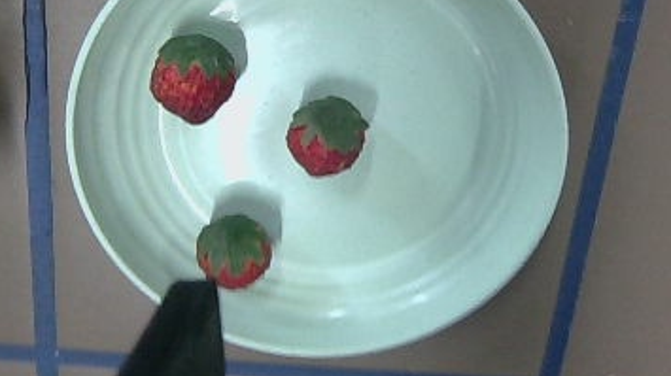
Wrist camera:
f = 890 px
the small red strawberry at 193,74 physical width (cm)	3
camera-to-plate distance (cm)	35
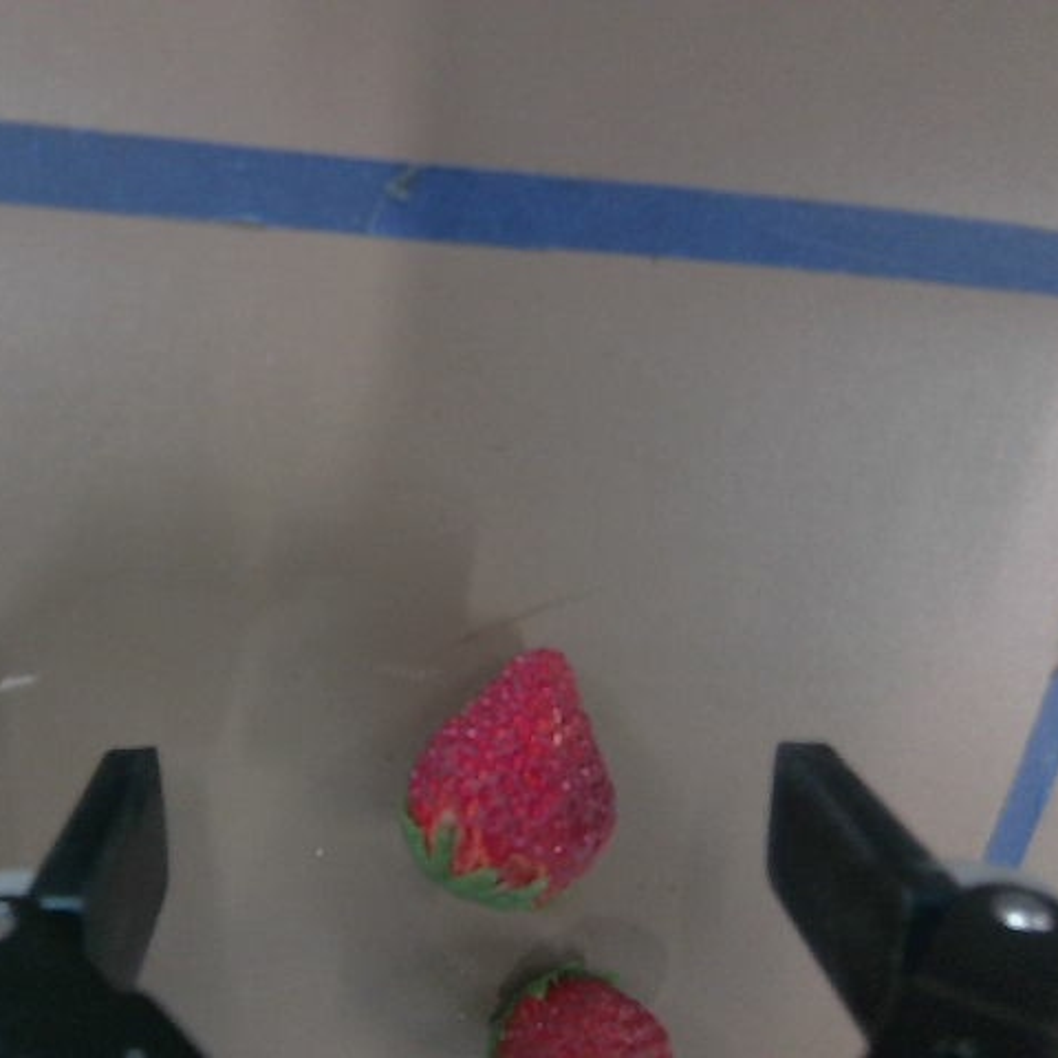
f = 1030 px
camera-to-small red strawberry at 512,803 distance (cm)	15
